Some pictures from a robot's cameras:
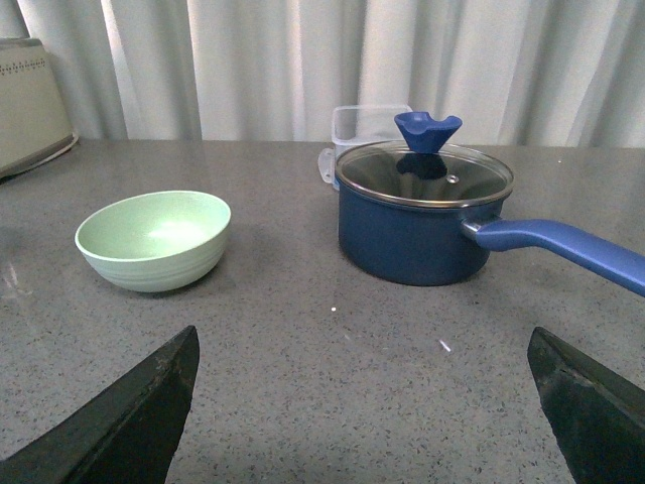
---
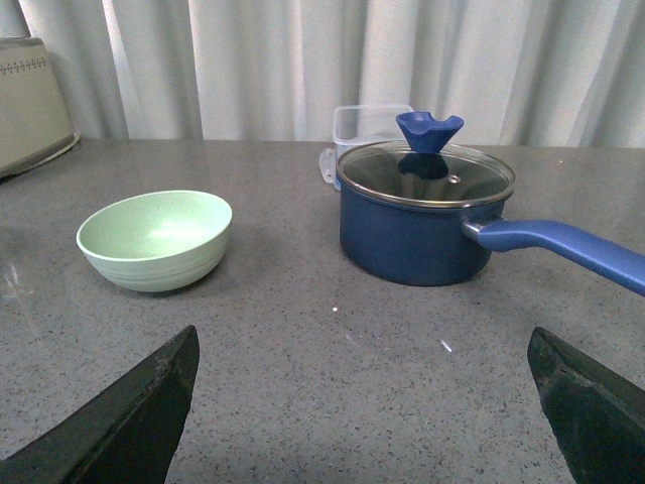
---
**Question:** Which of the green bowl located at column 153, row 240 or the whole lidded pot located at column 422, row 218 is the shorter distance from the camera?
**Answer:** It's the whole lidded pot.

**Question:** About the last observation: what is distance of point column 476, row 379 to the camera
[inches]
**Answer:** I'd estimate 11.2 in.

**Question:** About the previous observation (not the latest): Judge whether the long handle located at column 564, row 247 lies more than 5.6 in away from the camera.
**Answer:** Yep.

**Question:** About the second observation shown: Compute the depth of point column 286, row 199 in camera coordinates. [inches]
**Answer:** The depth is 21.7 in.

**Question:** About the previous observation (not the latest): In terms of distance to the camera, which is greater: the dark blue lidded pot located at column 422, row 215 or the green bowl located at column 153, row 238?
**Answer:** The green bowl is further away.

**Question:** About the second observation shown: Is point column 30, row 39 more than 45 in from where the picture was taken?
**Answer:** Nope.

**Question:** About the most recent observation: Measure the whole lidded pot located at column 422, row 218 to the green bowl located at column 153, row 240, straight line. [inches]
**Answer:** The distance is about 11.0 in.

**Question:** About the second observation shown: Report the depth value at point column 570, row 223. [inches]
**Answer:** 19.5 in or so.

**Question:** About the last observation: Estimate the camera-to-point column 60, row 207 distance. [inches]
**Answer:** Depth: 21.0 in.

